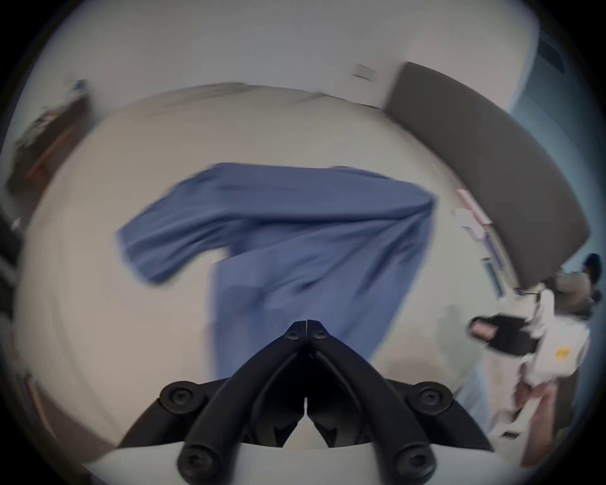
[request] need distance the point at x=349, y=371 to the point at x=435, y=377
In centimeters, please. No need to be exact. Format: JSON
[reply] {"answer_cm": 28}
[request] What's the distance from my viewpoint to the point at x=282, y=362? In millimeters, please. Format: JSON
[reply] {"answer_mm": 68}
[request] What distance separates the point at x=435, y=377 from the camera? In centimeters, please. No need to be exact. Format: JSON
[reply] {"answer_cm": 18}
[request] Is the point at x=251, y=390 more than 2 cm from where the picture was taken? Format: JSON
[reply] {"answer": true}
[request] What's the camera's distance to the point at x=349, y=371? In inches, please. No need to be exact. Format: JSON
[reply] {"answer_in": 2}
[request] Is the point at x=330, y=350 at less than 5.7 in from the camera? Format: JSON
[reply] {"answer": true}
